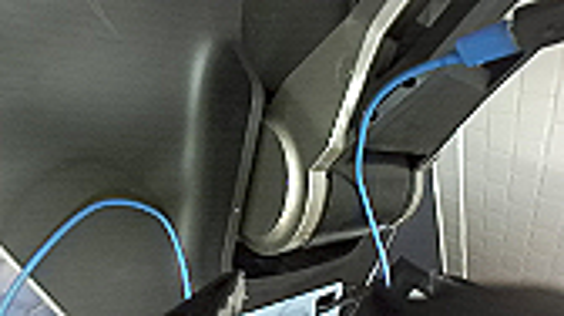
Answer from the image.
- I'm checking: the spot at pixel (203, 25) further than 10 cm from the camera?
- Yes.
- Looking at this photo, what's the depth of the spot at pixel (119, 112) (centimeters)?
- 21.5 cm.
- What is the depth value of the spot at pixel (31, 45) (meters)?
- 0.181 m.
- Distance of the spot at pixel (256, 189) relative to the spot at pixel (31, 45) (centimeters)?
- 17.4 cm.
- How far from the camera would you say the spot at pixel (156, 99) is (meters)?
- 0.229 m.
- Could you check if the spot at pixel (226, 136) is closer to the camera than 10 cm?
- No.
